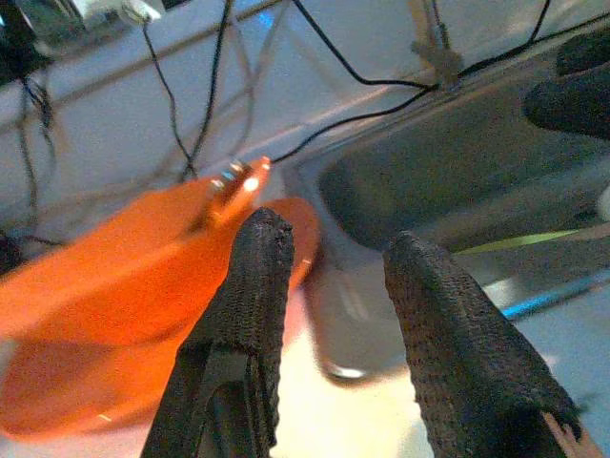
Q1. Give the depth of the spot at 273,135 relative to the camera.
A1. around 58.5 cm

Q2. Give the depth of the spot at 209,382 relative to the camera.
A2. around 5.8 cm

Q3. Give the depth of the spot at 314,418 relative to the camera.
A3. around 15.1 cm

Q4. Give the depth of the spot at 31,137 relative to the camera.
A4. around 53.7 cm

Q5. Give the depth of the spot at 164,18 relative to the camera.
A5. around 49.8 cm

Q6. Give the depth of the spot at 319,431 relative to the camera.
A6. around 14.5 cm

